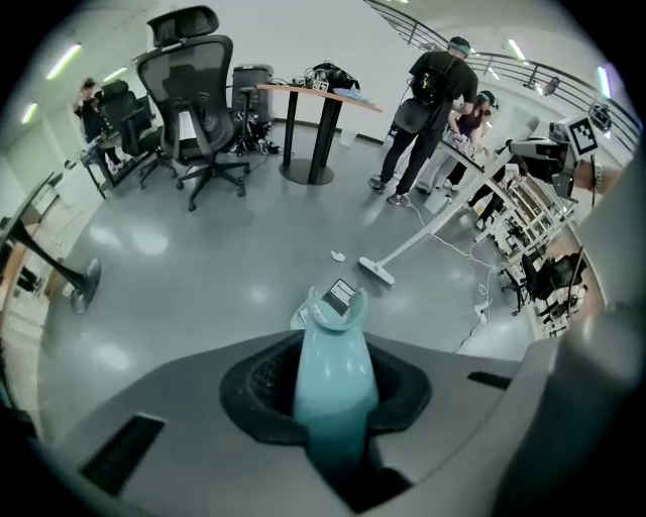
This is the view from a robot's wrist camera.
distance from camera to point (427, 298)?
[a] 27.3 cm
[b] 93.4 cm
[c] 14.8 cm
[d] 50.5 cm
b

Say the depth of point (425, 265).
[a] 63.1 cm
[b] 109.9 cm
b

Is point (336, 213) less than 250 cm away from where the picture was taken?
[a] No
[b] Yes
b

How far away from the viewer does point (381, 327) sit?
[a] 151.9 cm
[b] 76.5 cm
b

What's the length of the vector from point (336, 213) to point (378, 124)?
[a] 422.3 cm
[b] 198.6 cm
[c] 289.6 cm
c

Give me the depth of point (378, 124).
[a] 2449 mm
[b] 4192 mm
a

